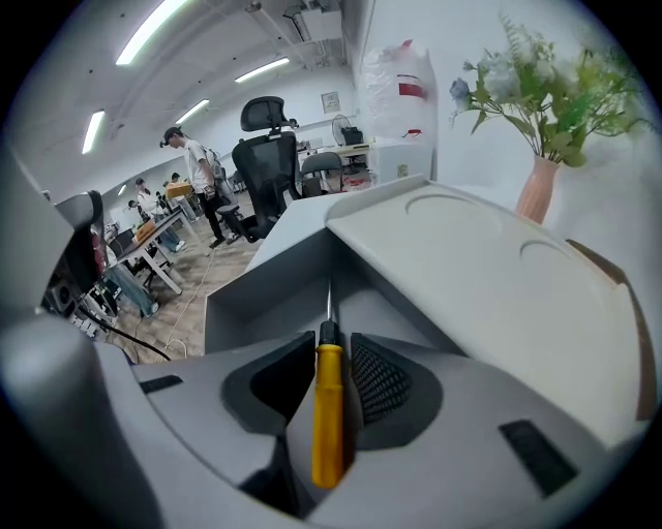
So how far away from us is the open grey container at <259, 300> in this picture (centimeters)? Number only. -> 14.3
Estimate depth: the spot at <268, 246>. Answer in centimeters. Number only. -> 26.7
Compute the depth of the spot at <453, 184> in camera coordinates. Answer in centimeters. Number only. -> 54.2
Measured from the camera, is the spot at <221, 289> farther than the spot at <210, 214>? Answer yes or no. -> No.
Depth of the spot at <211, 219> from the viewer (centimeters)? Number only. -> 210.6
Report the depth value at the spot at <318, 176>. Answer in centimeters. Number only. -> 145.2
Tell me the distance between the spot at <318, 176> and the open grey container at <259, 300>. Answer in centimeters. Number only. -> 159.2
